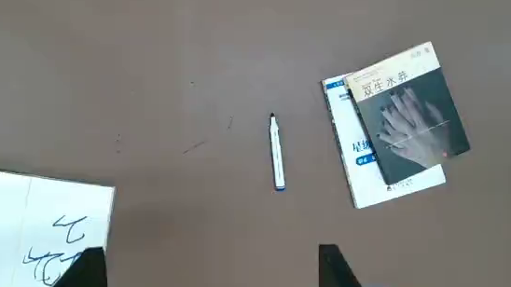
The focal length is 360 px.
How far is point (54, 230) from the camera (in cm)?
60.7
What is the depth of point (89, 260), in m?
0.127
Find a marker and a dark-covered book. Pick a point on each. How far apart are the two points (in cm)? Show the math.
Marker: at (274, 130), depth ≈ 63.6 cm
Dark-covered book: at (403, 98), depth ≈ 62.8 cm
Difference in the image plane ≈ 23.2 cm
Depth difference = 63.6 − 62.8 = 0.8 cm
Straight-line distance = √(difference in the image plane² + depth difference²) = √(23.2² + 0.8²) = 23.2 cm
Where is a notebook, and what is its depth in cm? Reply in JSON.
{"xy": [11, 230], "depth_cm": 60.2}
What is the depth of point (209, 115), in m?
0.634
